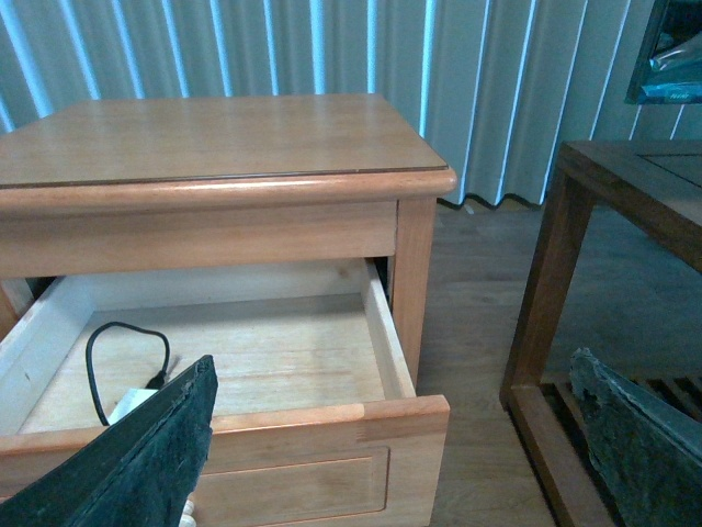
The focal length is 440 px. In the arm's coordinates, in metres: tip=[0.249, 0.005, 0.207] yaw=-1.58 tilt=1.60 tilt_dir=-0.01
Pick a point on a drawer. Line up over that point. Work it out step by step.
Drawer: at (327, 439)
Going straight down, the gripper lands: below the image
Error right in the image: about -0.028 m
Error up in the image: about 0.113 m
Image right, in the arm's axes = (cos(yaw), sin(yaw)) = (cos(-1.58), sin(-1.58)) = (-0.009, -1.000)
Image up, in the arm's axes = (-sin(yaw), cos(yaw)) = (1.000, -0.009)
Move = error right * image right + error up * image up = -0.028 * (-0.009, -1.000) + 0.113 * (1.000, -0.009) = (0.113, 0.027) m
Target = tip + move = (0.249, 0.005) + (0.113, 0.027) = (0.362, 0.032) m
Distance to move = sqrt(0.113^2 + 0.027^2) = 0.116 m
Lined up before moving (within 0.02 m)? 0.116 >= 0.02, so no
